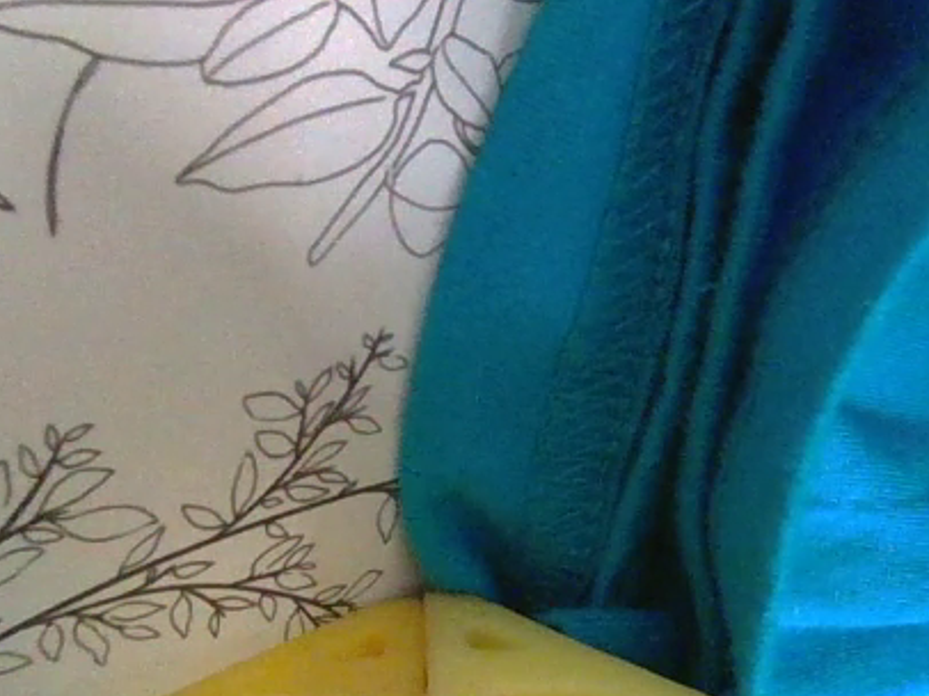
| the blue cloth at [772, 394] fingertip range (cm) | 4.4 |
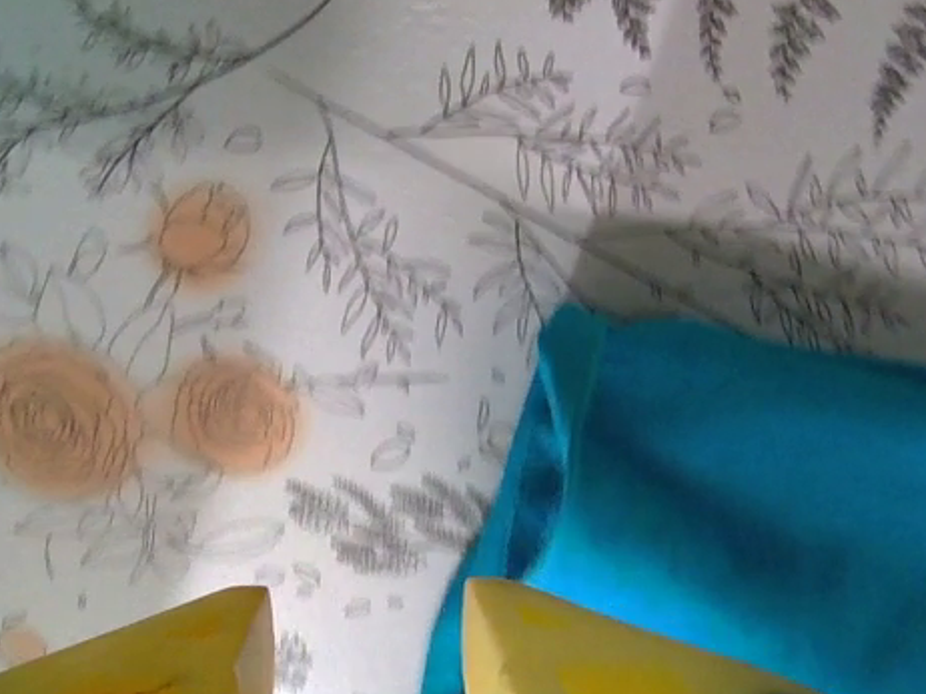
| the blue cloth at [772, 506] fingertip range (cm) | 8.5 |
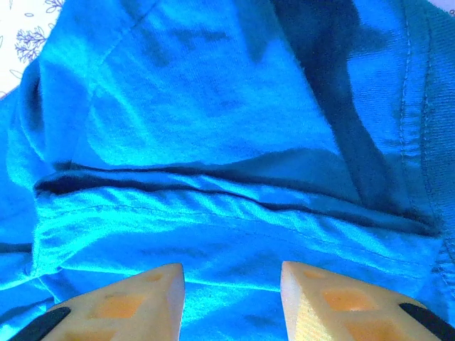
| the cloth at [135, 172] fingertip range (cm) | 5.5 |
